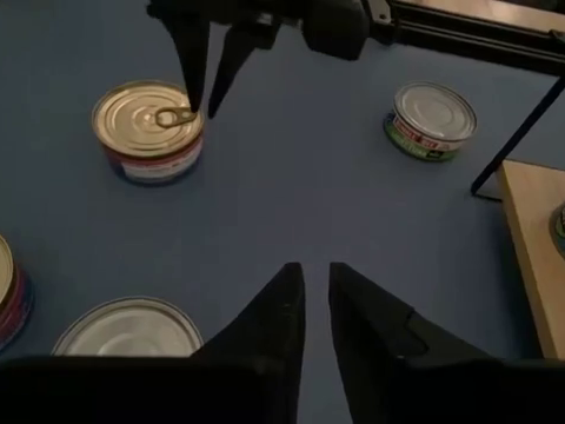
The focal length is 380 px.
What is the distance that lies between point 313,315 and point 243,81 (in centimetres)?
26.0

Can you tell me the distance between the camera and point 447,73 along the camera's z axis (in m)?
0.478

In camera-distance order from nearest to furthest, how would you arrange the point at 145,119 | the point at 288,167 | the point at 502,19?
the point at 145,119
the point at 288,167
the point at 502,19

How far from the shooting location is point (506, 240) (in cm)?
34.4

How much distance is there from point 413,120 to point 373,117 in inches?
2.20

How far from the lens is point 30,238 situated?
27.8 cm

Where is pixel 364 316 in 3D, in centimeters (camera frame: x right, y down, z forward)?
(1.6, 2.0, 7.4)

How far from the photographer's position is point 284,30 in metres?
0.480

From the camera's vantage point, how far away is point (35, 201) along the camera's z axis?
0.296 meters

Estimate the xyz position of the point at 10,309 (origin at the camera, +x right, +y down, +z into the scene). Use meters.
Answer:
(-0.160, 0.057, 0.221)

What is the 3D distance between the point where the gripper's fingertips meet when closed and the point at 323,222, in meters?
0.218

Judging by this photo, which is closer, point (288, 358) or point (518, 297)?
point (288, 358)

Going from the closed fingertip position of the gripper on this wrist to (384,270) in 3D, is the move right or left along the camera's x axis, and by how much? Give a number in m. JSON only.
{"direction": "right", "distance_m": 0.072}

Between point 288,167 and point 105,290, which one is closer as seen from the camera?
point 105,290

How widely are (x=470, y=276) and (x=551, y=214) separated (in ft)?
0.255

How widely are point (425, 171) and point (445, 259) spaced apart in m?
0.096

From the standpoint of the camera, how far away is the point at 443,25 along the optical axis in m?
0.521

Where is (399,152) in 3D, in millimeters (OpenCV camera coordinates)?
(117, -59, 387)

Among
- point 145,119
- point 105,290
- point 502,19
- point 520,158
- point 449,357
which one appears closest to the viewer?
point 449,357

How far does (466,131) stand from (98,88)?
1.185 feet

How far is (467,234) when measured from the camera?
13.44 inches

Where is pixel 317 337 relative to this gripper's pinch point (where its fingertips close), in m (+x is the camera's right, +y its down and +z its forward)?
(0.015, 0.068, 0.159)

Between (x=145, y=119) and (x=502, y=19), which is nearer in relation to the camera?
(x=145, y=119)

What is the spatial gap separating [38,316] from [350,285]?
24.3cm

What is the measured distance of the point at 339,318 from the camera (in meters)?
0.091

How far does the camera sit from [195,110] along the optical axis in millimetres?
291

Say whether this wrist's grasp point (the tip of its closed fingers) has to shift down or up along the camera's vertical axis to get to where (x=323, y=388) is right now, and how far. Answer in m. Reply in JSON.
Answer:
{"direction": "down", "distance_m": 0.095}
